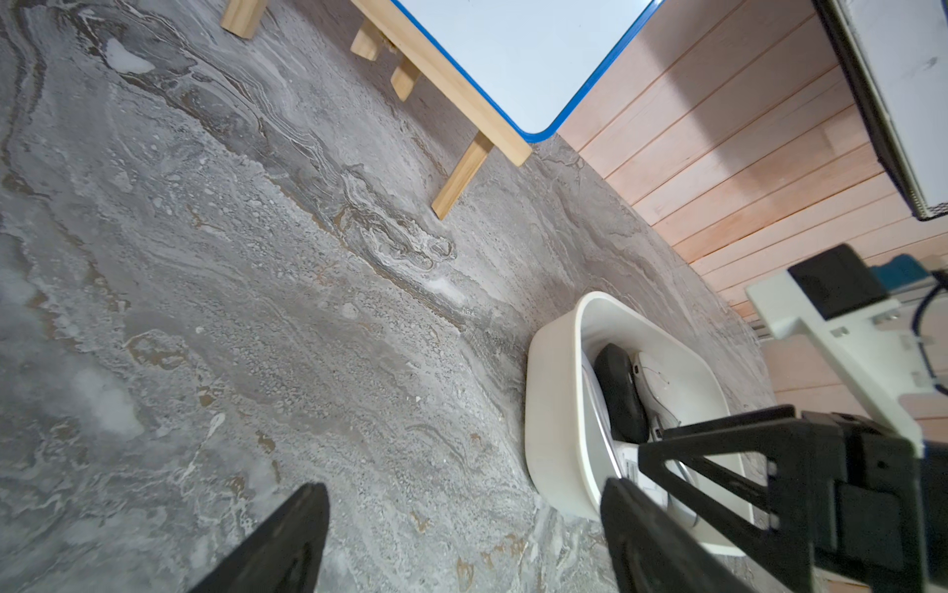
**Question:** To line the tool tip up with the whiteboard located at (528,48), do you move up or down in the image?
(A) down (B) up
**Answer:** (B) up

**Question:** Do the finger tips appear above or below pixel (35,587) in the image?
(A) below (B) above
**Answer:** (B) above

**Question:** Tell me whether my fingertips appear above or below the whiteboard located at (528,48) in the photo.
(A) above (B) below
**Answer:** (B) below

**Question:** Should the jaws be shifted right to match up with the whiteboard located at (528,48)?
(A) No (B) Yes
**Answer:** (B) Yes

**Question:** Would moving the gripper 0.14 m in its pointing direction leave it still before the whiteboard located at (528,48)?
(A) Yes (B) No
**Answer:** (A) Yes

